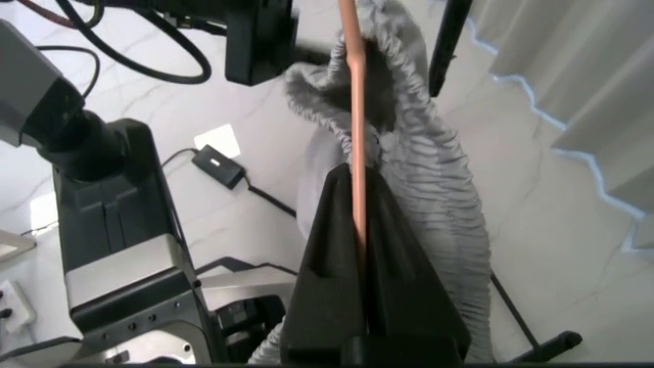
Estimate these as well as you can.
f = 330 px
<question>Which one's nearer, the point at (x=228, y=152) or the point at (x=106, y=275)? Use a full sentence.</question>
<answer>Of the point at (x=228, y=152) and the point at (x=106, y=275), nearest the camera position is the point at (x=106, y=275).</answer>
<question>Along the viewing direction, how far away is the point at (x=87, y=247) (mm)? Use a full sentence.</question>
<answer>From the lens, the point at (x=87, y=247) is about 456 mm away.</answer>
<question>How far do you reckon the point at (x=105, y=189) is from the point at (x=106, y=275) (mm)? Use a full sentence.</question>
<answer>distance from the point at (x=105, y=189) to the point at (x=106, y=275) is roughly 128 mm</answer>
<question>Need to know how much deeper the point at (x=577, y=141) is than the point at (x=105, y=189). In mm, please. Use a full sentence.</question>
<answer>The depth of the point at (x=577, y=141) minus the depth of the point at (x=105, y=189) comes out to 661 mm.</answer>
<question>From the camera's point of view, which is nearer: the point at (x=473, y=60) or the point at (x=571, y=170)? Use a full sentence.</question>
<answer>Out of the point at (x=473, y=60) and the point at (x=571, y=170), closest to the camera is the point at (x=571, y=170).</answer>
